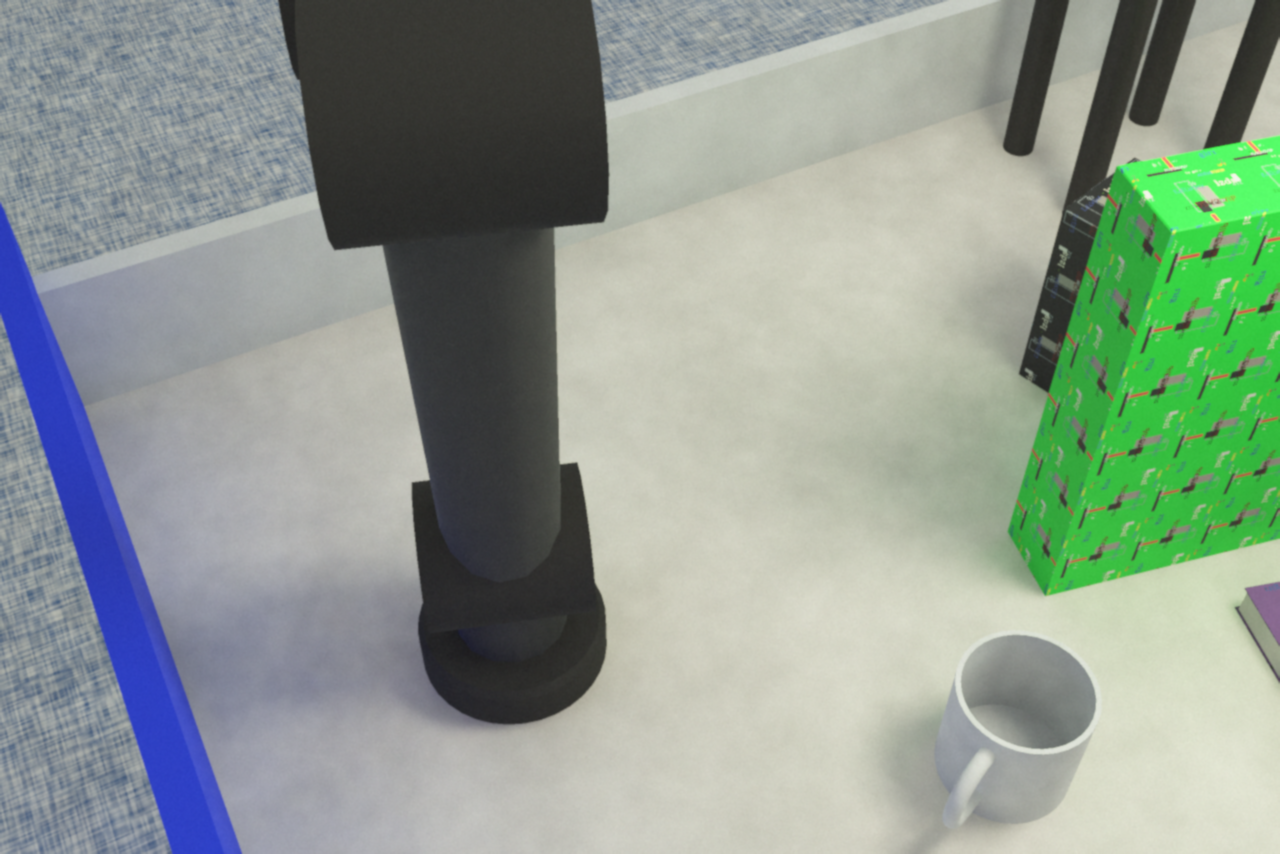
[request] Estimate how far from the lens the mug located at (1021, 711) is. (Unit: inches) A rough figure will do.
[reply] ~35 inches
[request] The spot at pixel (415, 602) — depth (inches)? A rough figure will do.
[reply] ~37 inches
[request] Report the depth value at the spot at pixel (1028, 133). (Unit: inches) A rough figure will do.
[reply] ~49 inches
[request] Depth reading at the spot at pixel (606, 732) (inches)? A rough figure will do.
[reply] ~35 inches
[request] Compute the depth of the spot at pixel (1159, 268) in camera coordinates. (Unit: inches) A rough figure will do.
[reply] ~29 inches
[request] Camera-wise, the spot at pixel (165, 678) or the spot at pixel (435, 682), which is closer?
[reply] the spot at pixel (165, 678)
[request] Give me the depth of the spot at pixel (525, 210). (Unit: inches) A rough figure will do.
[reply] ~20 inches
